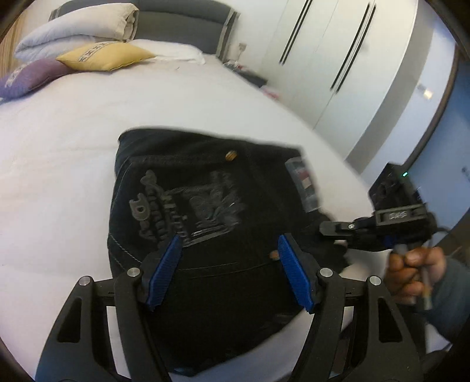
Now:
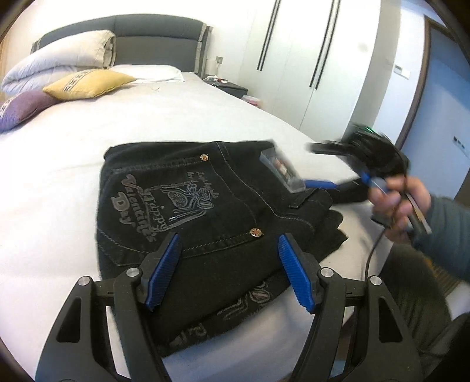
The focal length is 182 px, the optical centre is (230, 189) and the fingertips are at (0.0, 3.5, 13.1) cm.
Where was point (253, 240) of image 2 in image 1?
[272, 263]
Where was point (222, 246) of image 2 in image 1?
[243, 267]
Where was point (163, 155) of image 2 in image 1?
[184, 148]
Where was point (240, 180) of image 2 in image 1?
[265, 191]
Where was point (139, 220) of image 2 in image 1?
[160, 234]
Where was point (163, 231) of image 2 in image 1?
[185, 246]
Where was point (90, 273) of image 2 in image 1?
[94, 275]
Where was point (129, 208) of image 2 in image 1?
[149, 217]
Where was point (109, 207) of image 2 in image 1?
[126, 213]
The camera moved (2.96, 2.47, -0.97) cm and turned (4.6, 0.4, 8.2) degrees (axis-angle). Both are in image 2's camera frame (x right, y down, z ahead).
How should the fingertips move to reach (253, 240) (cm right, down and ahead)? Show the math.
Same point in image 1: (272, 263)
Lens distortion: too large to triangulate
Depth by eye ≈ 16.7 cm
Right of the camera ≈ 2.2 cm
Down from the camera ≈ 4.8 cm
From the fingertips = (right, down, depth) − fingertips = (2.2, 4.8, 16.7) − (0.0, 3.5, 13.1) = (2.2, 1.3, 3.6) cm
Between the fingers? no
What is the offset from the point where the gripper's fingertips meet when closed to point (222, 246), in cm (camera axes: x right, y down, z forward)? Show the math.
Same point in image 1: (243, 267)
Lens distortion: small
Corrected for the turn = (243, 267) rotated by (-4.6, -0.4, -8.2) degrees = (255, 282)
Shift in y = 282 − 246 = 36 px
Pixels from centre = 282 − 189 = 93 px
Depth = (focal length × move down − pixels from centre × move ahead) ÷ shift = (182 × 2.47 − 93 × (-0.97)) ÷ 36 = (449.54 − (-90.21)) ÷ 36 = 539.75 ÷ 36 = 15.0 cm
Right of the camera ≈ -0.7 cm
Down from the camera ≈ 4.9 cm
From the fingertips = (right, down, depth) − fingertips = (-0.7, 4.9, 15.0) − (0.0, 3.5, 13.1) = (-0.7, 1.4, 1.9) cm
Between the fingers? no
